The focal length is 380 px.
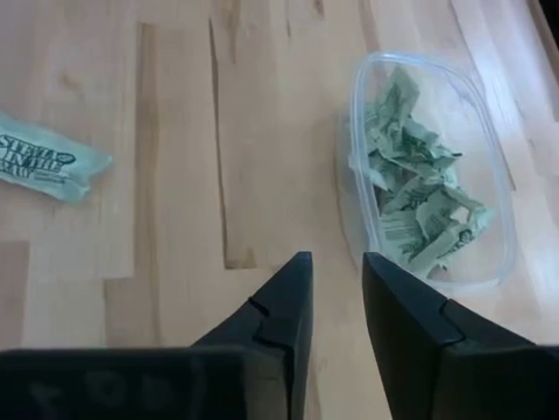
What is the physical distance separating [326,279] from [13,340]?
148mm

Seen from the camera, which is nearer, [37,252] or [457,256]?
[37,252]

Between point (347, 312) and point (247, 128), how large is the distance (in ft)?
0.41

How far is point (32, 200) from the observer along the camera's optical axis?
0.615ft

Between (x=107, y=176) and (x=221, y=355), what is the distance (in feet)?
0.61

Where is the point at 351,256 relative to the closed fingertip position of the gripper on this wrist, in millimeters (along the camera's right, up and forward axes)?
(24, -10, 118)

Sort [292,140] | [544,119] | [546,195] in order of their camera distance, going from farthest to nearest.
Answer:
[544,119] → [546,195] → [292,140]

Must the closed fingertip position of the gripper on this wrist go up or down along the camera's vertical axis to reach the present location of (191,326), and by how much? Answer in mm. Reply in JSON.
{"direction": "down", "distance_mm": 39}

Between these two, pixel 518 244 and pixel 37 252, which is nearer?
pixel 37 252

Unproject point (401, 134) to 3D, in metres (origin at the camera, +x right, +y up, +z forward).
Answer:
(0.077, 0.048, 0.234)

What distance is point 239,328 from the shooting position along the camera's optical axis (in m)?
0.07

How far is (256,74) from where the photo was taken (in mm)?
249

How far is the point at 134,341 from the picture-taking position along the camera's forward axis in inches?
7.09

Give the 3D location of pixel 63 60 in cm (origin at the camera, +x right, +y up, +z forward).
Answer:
(-11.7, 8.2, 21.5)

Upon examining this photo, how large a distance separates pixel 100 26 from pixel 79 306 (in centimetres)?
15.9

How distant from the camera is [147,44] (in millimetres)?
233

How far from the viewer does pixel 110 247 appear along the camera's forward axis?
0.624 feet

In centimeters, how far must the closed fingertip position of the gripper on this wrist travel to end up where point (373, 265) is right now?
1.2

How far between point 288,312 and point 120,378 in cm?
3.8

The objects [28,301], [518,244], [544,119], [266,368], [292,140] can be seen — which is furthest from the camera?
[544,119]

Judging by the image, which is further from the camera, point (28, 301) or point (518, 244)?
point (518, 244)

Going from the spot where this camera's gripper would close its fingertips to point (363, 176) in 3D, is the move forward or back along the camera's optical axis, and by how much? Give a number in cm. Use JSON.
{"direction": "forward", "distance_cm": 10.5}

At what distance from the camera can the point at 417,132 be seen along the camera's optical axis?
0.23m

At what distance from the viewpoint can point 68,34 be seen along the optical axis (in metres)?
0.22

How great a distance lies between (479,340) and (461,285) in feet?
0.67

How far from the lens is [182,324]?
188 mm

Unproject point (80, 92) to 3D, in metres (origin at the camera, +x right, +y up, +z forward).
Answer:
(-0.106, 0.063, 0.212)
